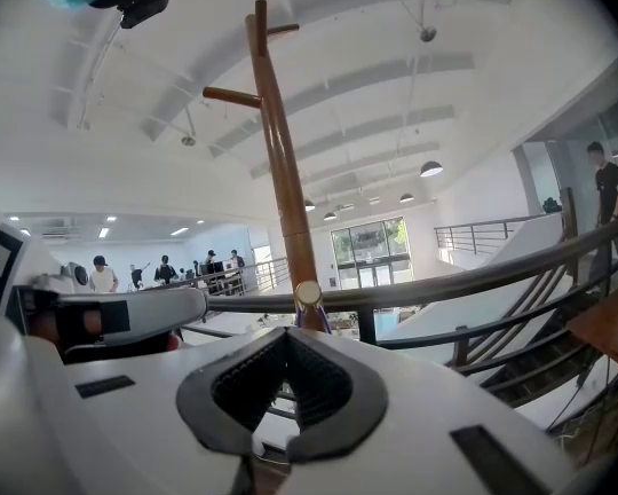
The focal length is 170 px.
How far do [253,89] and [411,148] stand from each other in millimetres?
4157

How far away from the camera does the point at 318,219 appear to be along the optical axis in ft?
20.95

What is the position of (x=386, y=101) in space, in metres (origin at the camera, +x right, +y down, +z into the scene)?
(1.606, -2.857, 2.717)

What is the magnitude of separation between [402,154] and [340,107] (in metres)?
2.42

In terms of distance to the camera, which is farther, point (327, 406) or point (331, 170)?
point (331, 170)

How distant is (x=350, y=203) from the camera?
20.295ft

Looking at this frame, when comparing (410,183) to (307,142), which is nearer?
(307,142)

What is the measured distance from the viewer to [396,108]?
2.87 metres

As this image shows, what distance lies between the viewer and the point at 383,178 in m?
5.34

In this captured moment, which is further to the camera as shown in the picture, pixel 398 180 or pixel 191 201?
pixel 398 180

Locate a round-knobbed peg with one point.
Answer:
(309, 293)

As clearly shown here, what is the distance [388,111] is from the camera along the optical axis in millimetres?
2986

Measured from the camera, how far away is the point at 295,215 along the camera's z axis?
0.18 meters

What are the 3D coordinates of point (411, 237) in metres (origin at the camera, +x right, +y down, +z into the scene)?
(3.637, -0.339, 5.766)

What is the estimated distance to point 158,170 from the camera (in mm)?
2595

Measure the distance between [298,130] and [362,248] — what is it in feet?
14.58

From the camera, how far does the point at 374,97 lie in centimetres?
263.9

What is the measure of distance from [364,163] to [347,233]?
256.7cm
